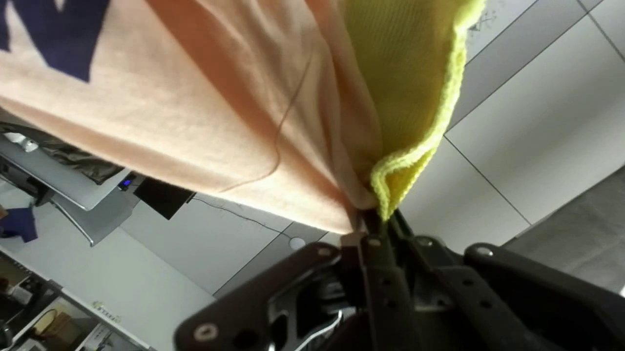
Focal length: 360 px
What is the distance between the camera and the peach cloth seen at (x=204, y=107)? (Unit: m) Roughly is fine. 0.14 m
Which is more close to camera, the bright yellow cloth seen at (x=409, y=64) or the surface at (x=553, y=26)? The bright yellow cloth seen at (x=409, y=64)
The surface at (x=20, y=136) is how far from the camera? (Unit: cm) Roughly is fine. 125 cm
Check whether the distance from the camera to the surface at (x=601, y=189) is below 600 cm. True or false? True
